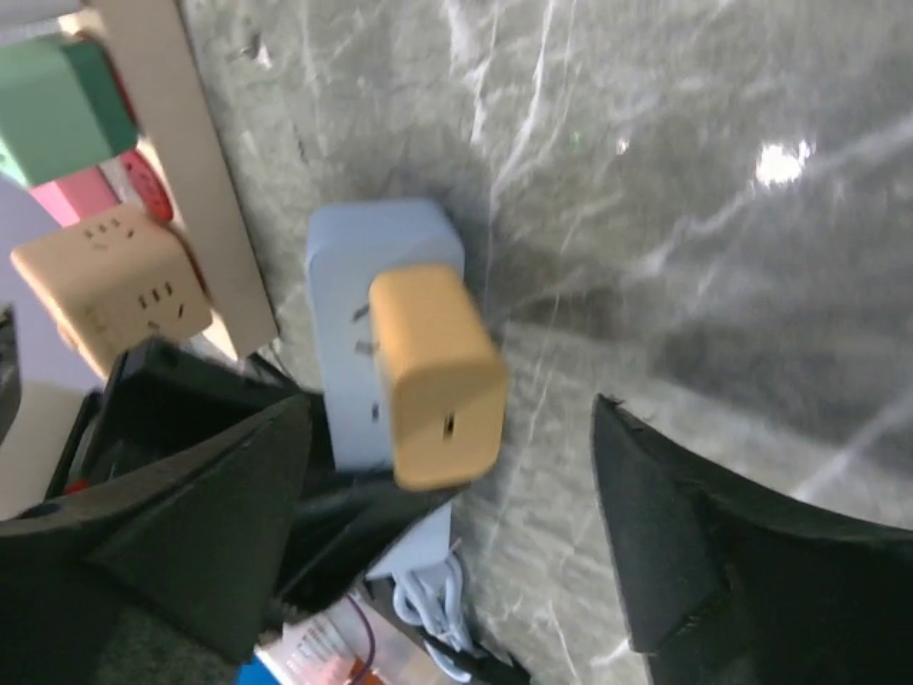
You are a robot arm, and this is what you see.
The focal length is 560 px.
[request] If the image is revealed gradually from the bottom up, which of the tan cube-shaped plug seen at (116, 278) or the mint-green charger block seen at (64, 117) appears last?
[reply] the mint-green charger block
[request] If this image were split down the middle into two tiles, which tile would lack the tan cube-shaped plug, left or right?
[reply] right
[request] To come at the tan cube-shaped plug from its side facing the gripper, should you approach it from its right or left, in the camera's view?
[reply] right
